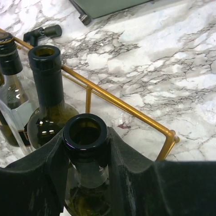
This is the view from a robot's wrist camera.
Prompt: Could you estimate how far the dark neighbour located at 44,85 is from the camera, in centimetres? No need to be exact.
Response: It's about 17 cm away.

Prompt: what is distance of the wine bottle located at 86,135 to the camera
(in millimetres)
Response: Approximately 141 mm.

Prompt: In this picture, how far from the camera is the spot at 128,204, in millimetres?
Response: Approximately 62 mm.

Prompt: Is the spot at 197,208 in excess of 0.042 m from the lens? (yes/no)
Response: No.

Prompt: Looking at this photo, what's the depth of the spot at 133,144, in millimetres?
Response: It's about 345 mm away.

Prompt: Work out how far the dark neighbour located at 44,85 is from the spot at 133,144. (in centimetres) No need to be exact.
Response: Best guess: 23 cm.

